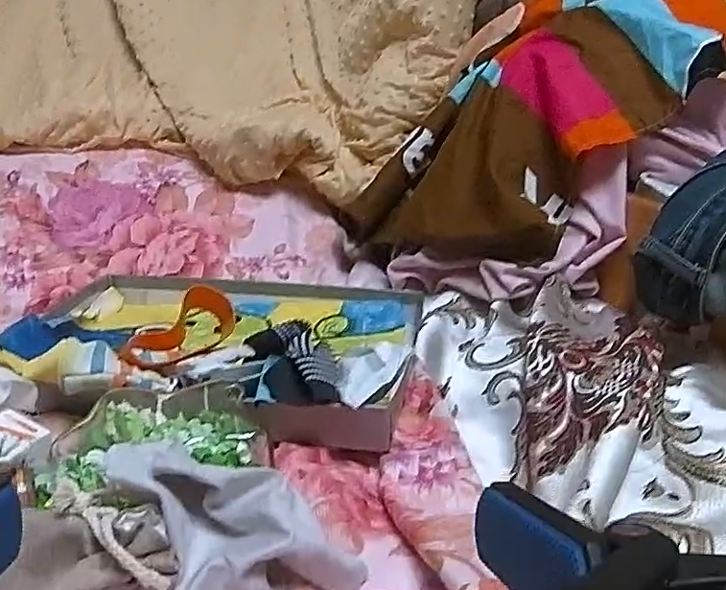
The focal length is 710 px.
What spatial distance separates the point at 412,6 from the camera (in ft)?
2.983

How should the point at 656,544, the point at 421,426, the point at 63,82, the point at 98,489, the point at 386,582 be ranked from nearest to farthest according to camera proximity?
1. the point at 656,544
2. the point at 98,489
3. the point at 386,582
4. the point at 421,426
5. the point at 63,82

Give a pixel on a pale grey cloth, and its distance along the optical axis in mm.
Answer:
(240, 531), 346 mm

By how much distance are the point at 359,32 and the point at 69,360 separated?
2.350 feet

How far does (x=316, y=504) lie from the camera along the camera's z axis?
419mm

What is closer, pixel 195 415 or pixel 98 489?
pixel 98 489

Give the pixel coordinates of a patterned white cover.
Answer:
(719,435)

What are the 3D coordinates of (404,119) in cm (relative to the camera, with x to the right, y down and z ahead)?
(5.7, -22.8, 90.8)

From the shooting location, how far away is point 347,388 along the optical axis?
0.486 metres

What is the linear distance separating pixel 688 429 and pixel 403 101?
0.626 m

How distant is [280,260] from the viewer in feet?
2.822

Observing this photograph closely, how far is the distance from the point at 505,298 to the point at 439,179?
0.155 meters

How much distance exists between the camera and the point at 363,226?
0.831 meters

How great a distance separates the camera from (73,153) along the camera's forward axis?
2.937ft

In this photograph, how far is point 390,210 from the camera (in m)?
0.835

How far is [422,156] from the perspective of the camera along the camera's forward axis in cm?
82.6

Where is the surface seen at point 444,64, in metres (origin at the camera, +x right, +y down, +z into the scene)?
(0.114, -0.302, 0.904)

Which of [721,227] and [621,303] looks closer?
[721,227]

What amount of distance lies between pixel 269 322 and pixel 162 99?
1.383 ft
